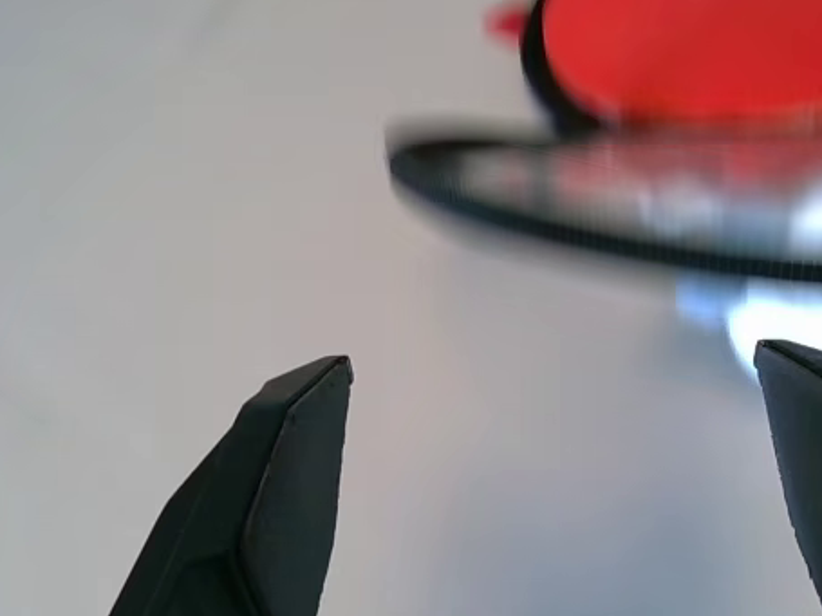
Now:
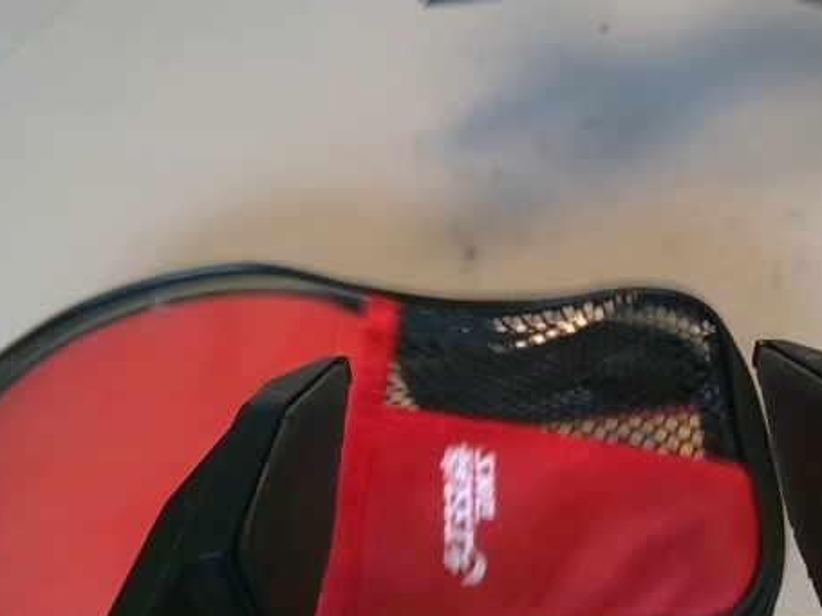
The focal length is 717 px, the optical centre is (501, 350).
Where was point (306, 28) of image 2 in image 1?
out of view
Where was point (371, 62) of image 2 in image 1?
out of view
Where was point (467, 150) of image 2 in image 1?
out of view
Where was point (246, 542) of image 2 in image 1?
on the gripper
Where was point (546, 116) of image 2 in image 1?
out of view
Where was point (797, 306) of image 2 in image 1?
out of view
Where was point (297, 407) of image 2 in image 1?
on the gripper
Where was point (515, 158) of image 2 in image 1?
out of view
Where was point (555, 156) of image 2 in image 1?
out of view
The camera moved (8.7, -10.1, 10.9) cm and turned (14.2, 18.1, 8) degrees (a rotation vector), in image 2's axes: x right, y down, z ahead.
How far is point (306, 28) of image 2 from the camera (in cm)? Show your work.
Same point in image 1: out of view, so can't triangulate
Estimated depth ~ 42.3 cm
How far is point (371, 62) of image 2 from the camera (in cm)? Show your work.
Same point in image 1: out of view, so can't triangulate
Estimated depth ~ 39.2 cm
